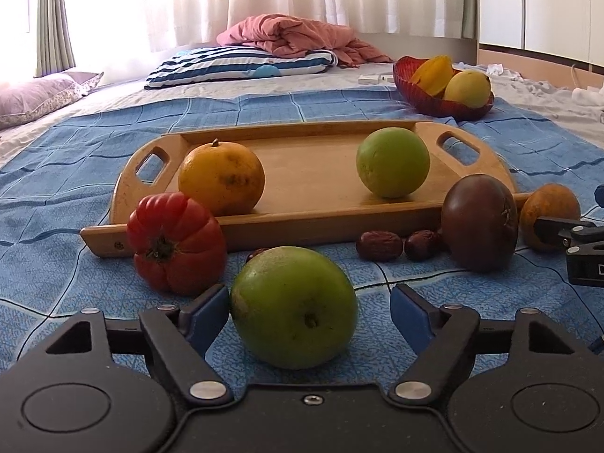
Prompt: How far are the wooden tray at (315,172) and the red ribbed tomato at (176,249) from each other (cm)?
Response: ~18.8 cm

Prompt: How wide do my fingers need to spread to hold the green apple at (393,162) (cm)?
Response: ~6.1 cm

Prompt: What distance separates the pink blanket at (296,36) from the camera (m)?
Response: ~1.155 m

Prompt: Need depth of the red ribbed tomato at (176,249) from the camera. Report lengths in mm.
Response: ~186 mm

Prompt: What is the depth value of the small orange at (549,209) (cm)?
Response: ~20.7 cm

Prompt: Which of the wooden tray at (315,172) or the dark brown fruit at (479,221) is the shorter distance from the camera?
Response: the dark brown fruit

